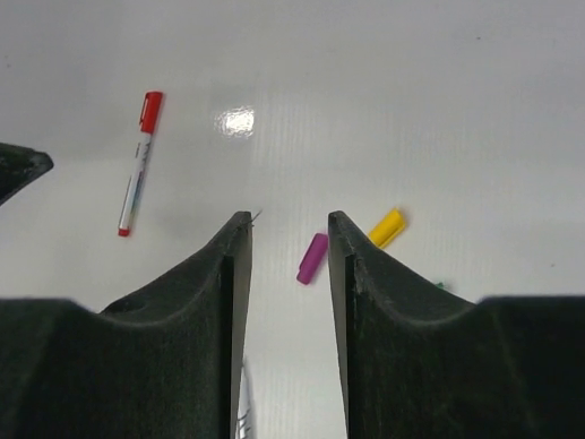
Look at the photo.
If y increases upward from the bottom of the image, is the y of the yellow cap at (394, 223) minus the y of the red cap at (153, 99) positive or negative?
Negative
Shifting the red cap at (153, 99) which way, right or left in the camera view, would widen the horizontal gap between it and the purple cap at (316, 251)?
Left
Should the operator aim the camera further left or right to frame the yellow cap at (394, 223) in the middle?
Right
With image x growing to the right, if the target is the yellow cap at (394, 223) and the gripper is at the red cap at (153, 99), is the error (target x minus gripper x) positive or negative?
Positive
